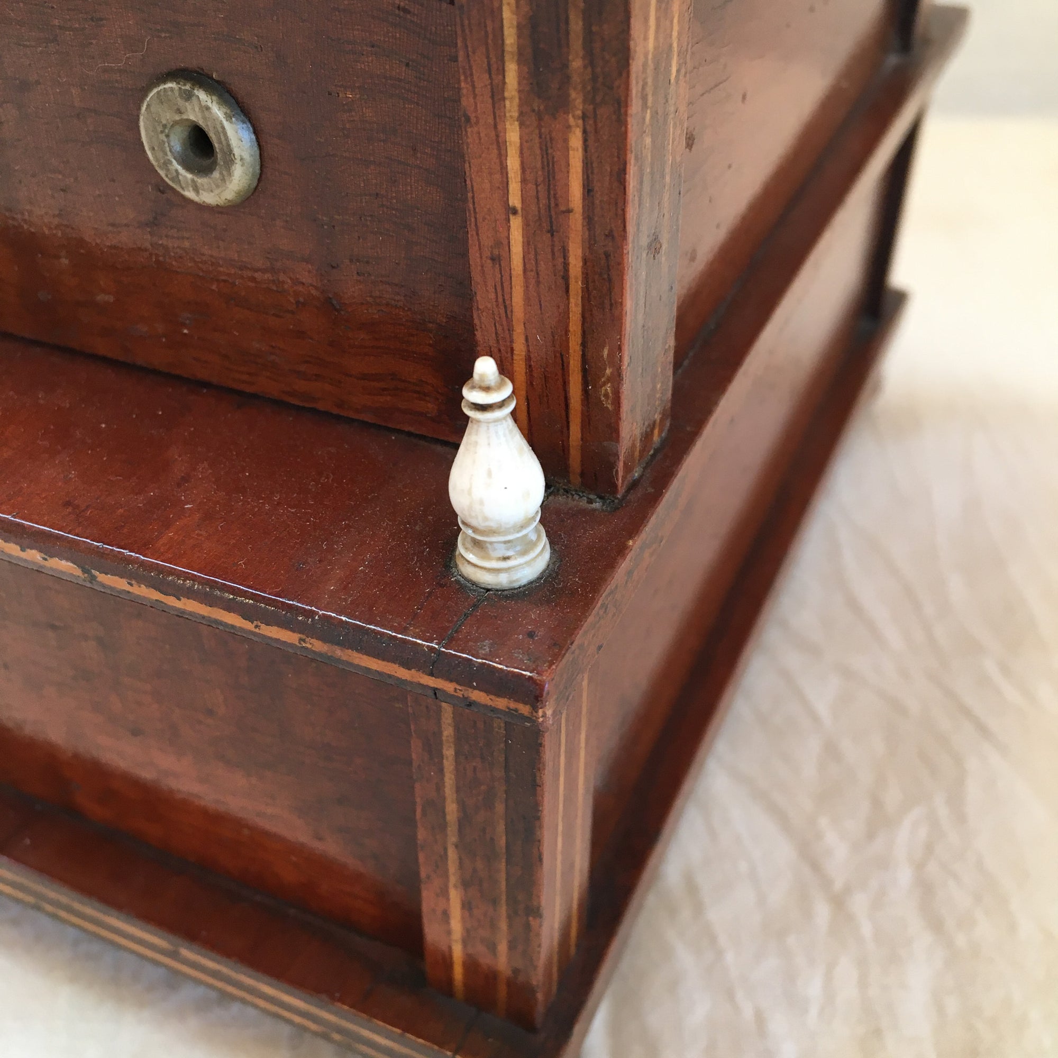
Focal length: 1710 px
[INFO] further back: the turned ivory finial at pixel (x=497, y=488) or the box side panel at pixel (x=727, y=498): the box side panel
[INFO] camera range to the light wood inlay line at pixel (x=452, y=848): 14.2 centimeters
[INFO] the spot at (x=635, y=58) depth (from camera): 11.8 centimeters
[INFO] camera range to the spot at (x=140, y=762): 16.0 centimeters
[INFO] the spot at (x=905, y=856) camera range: 19.0 centimeters
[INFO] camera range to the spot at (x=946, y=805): 19.5 centimeters
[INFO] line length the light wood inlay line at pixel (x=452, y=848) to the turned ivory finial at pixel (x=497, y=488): 3.5 centimeters
